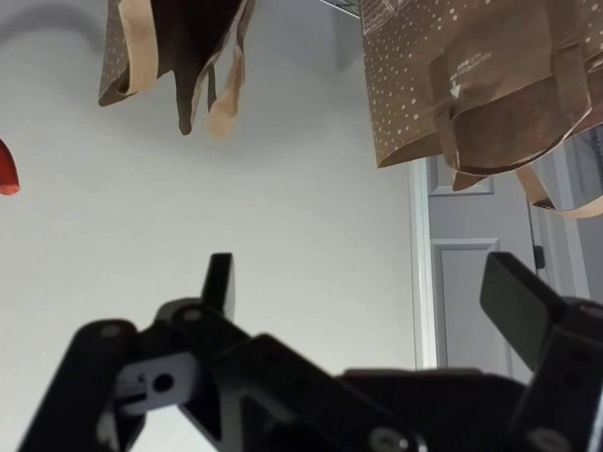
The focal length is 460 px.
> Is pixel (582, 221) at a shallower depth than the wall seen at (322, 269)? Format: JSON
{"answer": false}
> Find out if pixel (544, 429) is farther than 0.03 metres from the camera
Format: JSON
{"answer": true}
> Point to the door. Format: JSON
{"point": [457, 295]}
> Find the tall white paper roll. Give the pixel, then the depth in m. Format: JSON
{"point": null, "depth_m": null}
